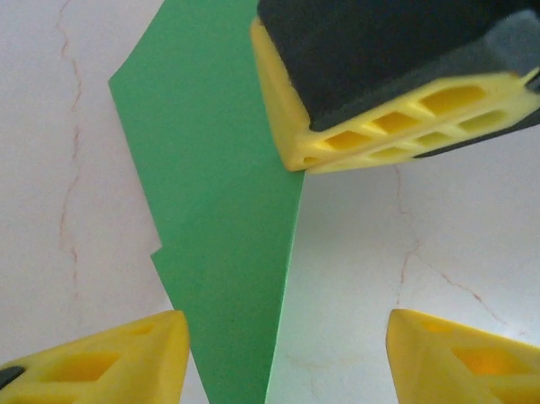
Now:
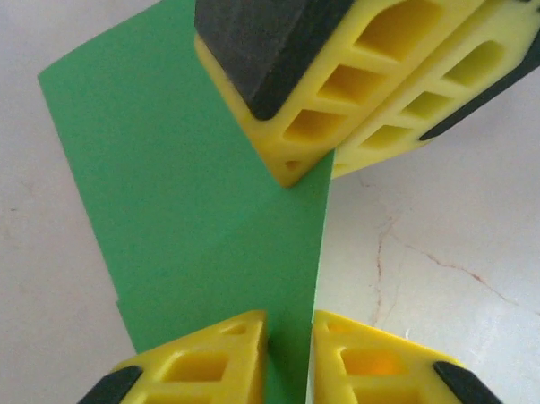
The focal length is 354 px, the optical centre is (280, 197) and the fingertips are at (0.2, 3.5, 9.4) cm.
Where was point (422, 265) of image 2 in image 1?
[436, 281]
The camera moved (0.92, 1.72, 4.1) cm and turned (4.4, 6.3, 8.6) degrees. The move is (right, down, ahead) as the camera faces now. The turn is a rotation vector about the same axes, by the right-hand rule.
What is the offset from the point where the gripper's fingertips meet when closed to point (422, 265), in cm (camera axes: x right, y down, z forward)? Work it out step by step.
In image 1: (436, 281)
Lens distortion: small
With the camera's turn undone = (436, 281) rotated by (-4.4, -6.3, -8.6) degrees = (406, 285)
Shift in y = 285 - 265 = 20 px
Pixels from centre = 285 - 197 = 88 px
Depth = (focal length * move down - pixels from centre * move ahead) / shift = (354 * 1.72 - 88 * 4.1) / 20 = (608.88 - 360.8) / 20 = 248.08 / 20 = 12.4 cm
Right of the camera = (x - centre x) * depth / focal length = (422 - 280) * 12.4 / 354 = 5.0 cm
Down from the camera = (y - centre y) * depth / focal length = (265 - 197) * 12.4 / 354 = 2.4 cm
From the fingertips = (right, down, depth) - fingertips = (5.0, 2.4, 12.4) - (0.2, 3.5, 9.4) = (4.8, -1.1, 3.0) cm
Would the fingertips close on that exact spot? no
